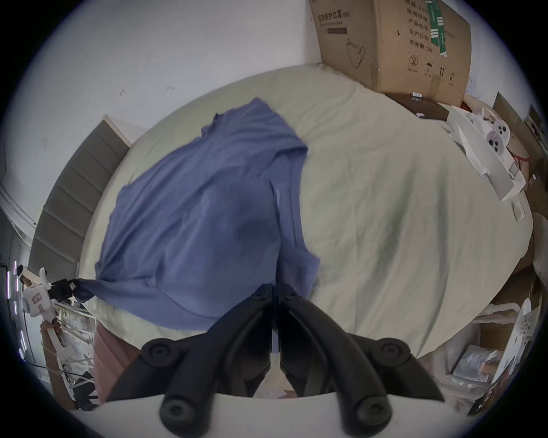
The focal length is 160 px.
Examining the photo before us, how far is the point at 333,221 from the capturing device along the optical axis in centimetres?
19.4

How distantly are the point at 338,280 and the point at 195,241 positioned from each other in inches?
7.65

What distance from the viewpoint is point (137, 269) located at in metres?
0.232

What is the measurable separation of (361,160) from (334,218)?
0.380ft

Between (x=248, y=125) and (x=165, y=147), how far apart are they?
358mm

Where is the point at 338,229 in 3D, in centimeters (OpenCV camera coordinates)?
(7.9, 1.3, 18.7)

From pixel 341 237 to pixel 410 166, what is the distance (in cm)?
18.3

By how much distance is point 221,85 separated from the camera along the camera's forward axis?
719mm

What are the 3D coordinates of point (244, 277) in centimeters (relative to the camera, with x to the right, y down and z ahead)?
(-3.4, 6.9, 18.3)

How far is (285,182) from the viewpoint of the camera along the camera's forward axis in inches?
9.06

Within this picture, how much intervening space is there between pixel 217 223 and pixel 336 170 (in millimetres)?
193

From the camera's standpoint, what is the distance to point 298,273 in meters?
0.172

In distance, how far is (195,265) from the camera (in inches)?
7.98

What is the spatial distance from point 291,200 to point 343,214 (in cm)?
7.1

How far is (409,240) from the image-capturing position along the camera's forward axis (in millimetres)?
154

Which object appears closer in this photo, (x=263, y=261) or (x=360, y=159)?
(x=263, y=261)

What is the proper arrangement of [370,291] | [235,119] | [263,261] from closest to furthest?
1. [370,291]
2. [263,261]
3. [235,119]

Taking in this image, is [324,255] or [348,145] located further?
[348,145]

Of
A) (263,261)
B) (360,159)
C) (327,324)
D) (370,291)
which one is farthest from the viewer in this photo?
(360,159)

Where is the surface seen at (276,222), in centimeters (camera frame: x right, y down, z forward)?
(0.3, 0.4, 20.4)

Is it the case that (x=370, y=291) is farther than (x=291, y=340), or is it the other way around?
(x=370, y=291)

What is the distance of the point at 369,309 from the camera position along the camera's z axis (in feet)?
0.445

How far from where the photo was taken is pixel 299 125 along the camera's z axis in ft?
0.989
